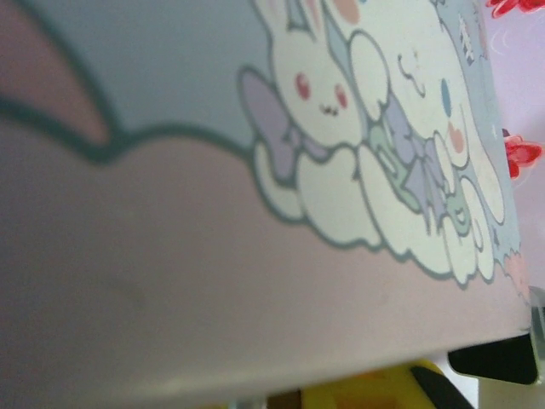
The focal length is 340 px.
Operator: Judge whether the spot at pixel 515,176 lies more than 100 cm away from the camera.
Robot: Nope.
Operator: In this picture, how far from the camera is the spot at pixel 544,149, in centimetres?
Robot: 50.5 cm.
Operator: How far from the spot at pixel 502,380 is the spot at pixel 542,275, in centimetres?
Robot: 44.4 cm.
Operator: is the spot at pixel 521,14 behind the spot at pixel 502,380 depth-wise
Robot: Yep.
